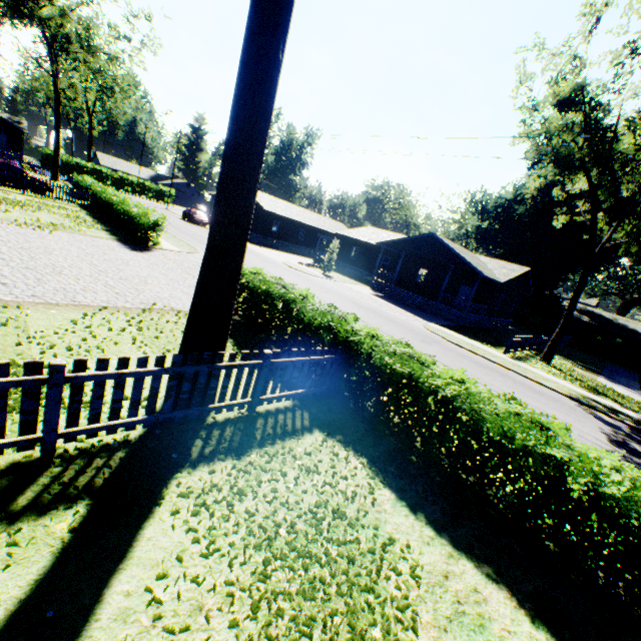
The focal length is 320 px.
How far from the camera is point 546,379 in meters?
17.0

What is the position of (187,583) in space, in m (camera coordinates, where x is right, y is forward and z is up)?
(-1.31, 3.16, -2.59)

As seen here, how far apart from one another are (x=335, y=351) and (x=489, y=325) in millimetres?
30538

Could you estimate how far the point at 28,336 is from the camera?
632cm

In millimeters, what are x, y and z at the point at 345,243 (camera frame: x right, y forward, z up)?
(3244, 42375, 10130)

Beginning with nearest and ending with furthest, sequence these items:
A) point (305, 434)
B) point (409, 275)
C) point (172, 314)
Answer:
point (305, 434), point (172, 314), point (409, 275)

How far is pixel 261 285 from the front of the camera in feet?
32.7

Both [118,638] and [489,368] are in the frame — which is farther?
[489,368]

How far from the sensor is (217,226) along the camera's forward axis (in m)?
4.91

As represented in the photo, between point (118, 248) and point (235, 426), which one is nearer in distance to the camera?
point (235, 426)

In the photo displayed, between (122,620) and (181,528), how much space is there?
936 millimetres

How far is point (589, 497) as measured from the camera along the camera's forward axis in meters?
4.48

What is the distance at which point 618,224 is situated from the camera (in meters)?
20.9

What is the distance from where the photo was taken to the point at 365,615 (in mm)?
3330

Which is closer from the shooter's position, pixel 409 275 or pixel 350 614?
pixel 350 614

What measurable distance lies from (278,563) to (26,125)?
84.2 m

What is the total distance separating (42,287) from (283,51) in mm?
8668

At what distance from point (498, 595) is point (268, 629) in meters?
3.01

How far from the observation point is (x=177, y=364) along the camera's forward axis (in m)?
4.79

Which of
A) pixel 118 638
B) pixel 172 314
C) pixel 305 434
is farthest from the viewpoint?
pixel 172 314

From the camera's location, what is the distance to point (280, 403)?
6.84 m

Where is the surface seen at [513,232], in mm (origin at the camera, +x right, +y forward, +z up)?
(25303, 42062, 11501)

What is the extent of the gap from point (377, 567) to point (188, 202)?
84904 millimetres
